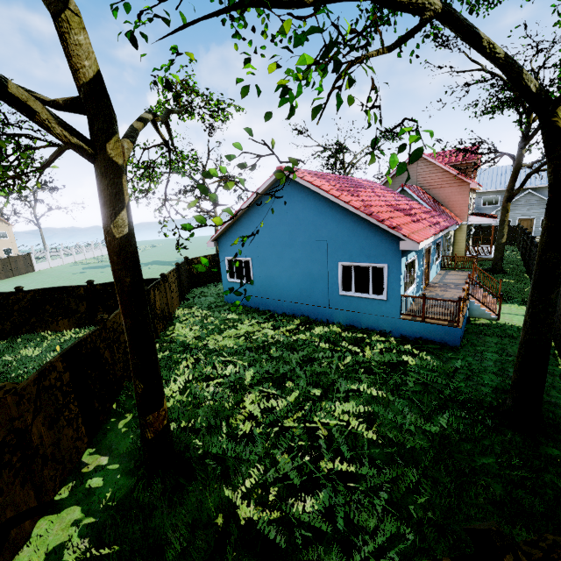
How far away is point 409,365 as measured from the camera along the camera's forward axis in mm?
8695

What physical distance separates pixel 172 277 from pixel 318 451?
1246 cm

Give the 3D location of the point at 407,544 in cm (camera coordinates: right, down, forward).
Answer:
(189, 394, 418)

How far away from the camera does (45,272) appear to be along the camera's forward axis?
36125 millimetres

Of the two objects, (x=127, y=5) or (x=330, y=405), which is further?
(x=330, y=405)

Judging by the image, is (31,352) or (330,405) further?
(31,352)

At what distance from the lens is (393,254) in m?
10.4

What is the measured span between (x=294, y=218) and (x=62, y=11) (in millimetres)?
9744

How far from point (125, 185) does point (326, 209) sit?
860 cm

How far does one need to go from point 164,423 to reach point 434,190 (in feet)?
88.4

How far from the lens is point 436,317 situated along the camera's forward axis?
34.9ft

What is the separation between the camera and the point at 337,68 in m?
2.24

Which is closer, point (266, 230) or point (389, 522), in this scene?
point (389, 522)

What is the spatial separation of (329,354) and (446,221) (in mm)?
11833

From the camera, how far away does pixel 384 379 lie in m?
8.31

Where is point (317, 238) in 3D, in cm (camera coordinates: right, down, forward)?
(162, -181, 1217)

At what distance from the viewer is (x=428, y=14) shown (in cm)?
398

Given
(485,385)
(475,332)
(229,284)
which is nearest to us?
(485,385)

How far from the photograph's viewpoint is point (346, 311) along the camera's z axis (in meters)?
12.1

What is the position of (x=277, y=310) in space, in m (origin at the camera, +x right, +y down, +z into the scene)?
(-0.16, 1.56, 14.52)

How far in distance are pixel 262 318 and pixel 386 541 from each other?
34.2 ft

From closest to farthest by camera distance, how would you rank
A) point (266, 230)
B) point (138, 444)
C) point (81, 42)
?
1. point (81, 42)
2. point (138, 444)
3. point (266, 230)

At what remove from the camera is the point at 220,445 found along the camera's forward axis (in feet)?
19.9
